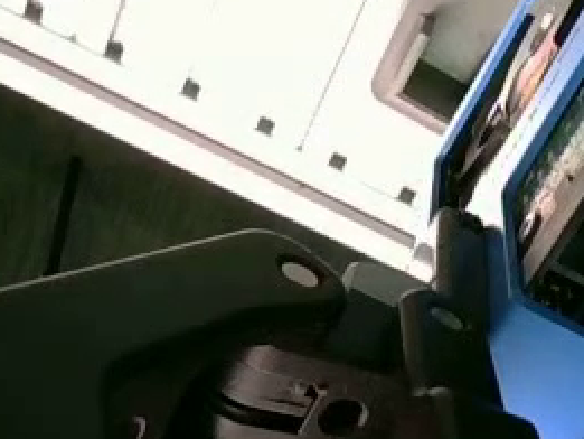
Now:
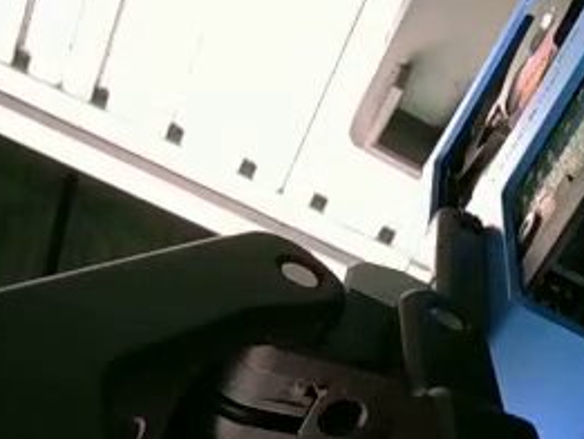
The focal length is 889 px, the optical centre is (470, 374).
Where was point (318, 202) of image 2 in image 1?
[337, 161]
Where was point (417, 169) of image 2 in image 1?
[440, 125]
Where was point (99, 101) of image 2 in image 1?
[113, 55]
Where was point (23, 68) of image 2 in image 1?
[36, 19]
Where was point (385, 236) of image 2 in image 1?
[406, 196]
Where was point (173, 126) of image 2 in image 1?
[189, 81]
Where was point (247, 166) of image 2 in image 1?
[264, 124]
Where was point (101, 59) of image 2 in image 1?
[116, 12]
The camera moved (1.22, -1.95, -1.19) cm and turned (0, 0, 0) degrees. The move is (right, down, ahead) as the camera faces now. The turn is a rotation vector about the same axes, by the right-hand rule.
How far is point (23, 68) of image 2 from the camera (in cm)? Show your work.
Match in image 1: (36, 19)
Lens distortion: small
Without the rotation = (36, 19) rotated by (0, 0, 0) degrees = (36, 19)
Shift in y = 19 - 68 = -49 px
Pixels from centre = 19 - 374 = -355 px
Depth = (focal length * move down - pixels from centre * move ahead) / shift = (889 * (-1.95) - (-355) * (-1.19)) / (-49) = (-1733.55 - 422.45) / (-49) = -2156 / (-49) = 44.0 cm
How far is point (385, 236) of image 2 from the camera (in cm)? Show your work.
Match in image 1: (406, 196)
Lens distortion: small
Without the rotation = (406, 196) rotated by (0, 0, 0) degrees = (406, 196)
Shift in y = 196 - 236 = -40 px
Pixels from centre = 196 - 374 = -178 px
Depth = (focal length * move down - pixels from centre * move ahead) / shift = (889 * (-1.95) - (-178) * (-1.19)) / (-40) = (-1733.55 - 211.82) / (-40) = -1945.37 / (-40) = 48.6 cm
